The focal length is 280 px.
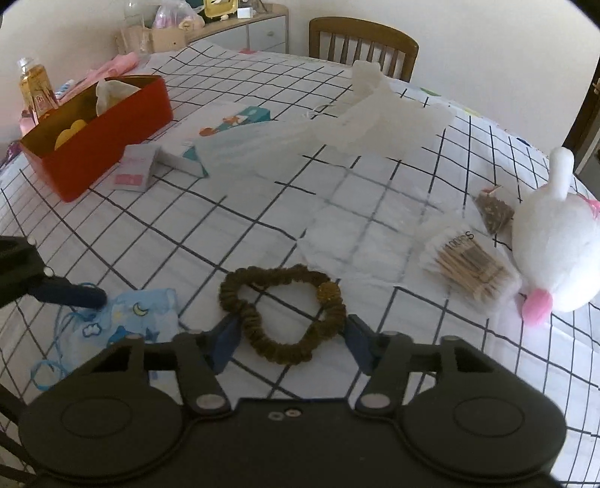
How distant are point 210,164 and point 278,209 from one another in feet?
0.233

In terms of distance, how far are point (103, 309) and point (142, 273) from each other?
0.132 feet

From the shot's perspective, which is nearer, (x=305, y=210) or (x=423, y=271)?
(x=423, y=271)

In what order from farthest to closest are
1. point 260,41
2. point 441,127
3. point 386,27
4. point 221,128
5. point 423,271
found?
point 260,41 > point 386,27 > point 441,127 > point 221,128 > point 423,271

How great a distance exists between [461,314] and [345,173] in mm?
156

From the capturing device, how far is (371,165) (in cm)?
25.4

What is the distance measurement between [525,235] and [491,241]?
0.132 feet

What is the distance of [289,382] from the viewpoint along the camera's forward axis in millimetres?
146

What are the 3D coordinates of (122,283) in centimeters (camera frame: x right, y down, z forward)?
(-12.8, 1.9, 17.8)

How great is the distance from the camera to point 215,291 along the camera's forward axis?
0.584 feet

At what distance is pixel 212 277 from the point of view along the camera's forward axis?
0.603 feet

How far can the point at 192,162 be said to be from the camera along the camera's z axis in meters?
0.228

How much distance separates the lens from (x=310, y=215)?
0.706 ft

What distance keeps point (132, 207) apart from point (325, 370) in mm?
211

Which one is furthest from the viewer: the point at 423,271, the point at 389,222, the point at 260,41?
the point at 260,41

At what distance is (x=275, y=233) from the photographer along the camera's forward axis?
0.673 ft

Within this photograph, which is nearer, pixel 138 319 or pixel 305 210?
pixel 138 319

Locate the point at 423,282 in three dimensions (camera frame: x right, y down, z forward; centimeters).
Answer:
(9.2, 1.8, 18.3)

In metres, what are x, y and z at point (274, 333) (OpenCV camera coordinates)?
(-0.012, 0.046, 0.163)

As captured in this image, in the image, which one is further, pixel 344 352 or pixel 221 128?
pixel 221 128

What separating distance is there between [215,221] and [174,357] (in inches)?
5.76

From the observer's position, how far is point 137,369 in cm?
6.4

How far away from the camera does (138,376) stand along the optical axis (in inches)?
2.38
